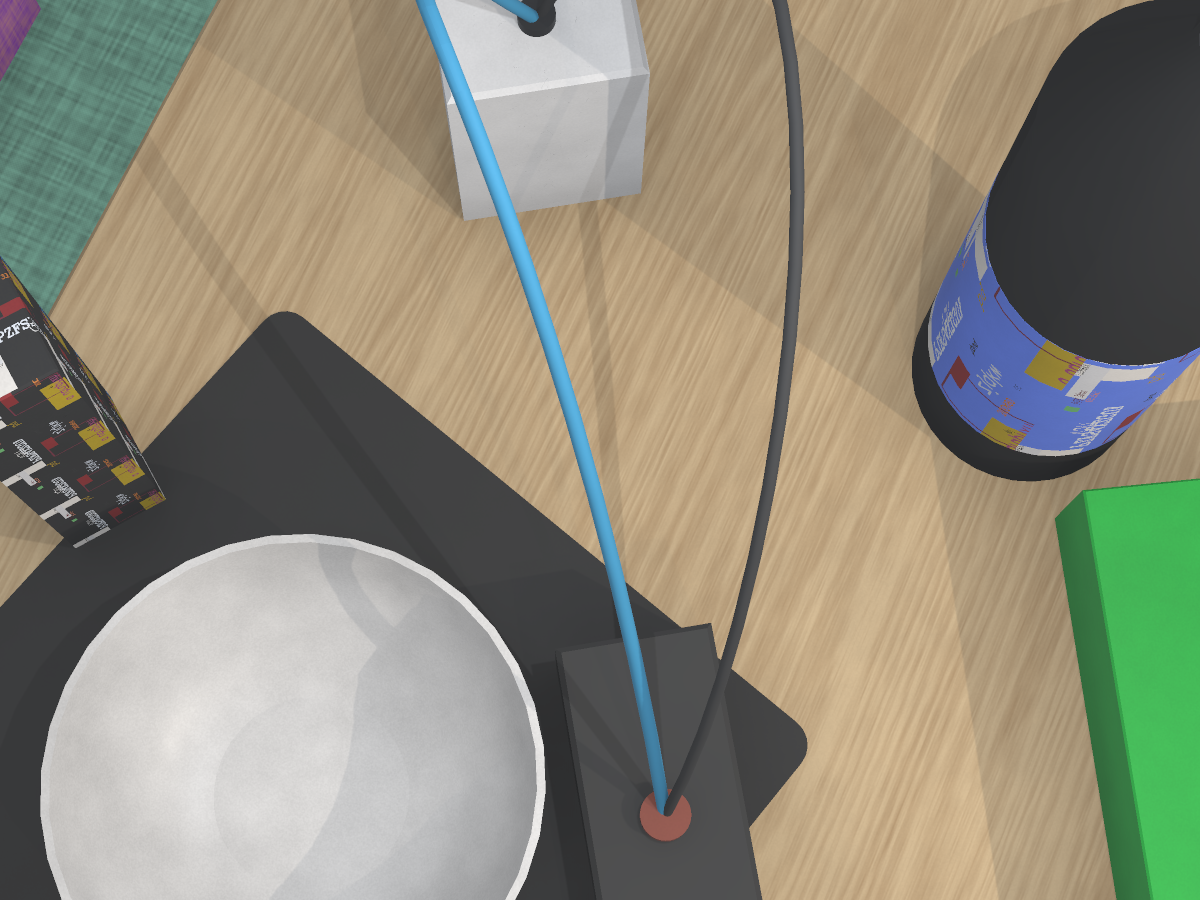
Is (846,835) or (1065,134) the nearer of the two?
(1065,134)

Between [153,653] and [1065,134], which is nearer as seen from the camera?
[1065,134]

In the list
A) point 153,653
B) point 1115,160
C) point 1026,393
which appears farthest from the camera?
point 153,653

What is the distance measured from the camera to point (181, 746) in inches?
30.72

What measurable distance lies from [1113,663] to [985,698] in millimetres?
61

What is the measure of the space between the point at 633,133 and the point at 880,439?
153 millimetres

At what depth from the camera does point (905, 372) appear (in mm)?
828

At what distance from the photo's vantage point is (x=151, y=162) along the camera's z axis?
847mm

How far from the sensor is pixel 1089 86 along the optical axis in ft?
1.923

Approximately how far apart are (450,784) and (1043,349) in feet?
0.883

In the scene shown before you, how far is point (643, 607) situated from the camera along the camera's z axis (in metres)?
0.804

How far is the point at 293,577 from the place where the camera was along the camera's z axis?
0.770 metres

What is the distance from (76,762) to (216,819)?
60 mm

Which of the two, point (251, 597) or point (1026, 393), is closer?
point (1026, 393)

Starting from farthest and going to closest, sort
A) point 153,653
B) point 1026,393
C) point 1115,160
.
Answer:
point 153,653
point 1026,393
point 1115,160

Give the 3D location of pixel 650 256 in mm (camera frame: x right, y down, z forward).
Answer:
(20, -77, 839)

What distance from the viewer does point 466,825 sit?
768mm

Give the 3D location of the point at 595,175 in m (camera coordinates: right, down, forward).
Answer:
(-0.002, -0.106, 0.817)

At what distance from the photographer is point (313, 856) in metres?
0.775

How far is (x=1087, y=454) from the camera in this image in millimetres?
788

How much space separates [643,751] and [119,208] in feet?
0.998

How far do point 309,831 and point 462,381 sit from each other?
181mm

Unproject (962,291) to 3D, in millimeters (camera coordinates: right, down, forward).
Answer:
(123, -54, 720)
